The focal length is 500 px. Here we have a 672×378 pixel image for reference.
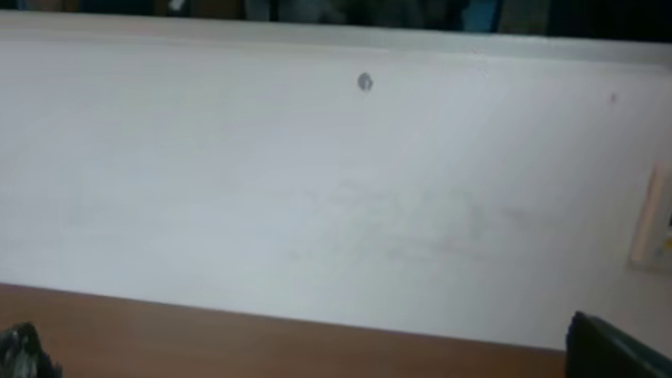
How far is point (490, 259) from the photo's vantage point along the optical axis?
671 millimetres

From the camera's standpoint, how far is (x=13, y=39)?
23.48 inches

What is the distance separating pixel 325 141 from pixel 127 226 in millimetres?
304

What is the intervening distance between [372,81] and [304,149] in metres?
0.12

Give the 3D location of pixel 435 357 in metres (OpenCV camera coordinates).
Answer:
(0.125, 0.213, 0.665)

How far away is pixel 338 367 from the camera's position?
0.62 meters

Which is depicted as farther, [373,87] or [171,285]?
[171,285]

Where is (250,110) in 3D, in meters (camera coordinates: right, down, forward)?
(-0.109, -0.099, 0.623)

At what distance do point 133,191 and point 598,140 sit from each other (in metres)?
0.58

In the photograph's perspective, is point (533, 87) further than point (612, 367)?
Yes

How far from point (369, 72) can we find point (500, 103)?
0.16 metres

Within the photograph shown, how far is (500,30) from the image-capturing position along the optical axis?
608 millimetres

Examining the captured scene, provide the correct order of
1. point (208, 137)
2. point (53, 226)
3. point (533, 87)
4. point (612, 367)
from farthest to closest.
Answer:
point (53, 226), point (208, 137), point (533, 87), point (612, 367)

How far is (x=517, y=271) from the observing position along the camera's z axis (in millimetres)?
673

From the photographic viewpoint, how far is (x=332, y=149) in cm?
63.6

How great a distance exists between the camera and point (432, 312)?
704mm

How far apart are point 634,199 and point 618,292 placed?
12.4cm

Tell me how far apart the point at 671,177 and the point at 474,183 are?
0.22 meters

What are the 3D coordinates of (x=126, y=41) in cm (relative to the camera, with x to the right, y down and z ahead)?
(-26.2, -18.5, 59.7)

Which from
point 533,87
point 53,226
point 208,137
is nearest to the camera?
point 533,87

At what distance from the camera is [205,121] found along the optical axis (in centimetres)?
63.0

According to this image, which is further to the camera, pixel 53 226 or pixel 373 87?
pixel 53 226

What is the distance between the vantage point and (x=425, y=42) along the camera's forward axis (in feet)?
1.94
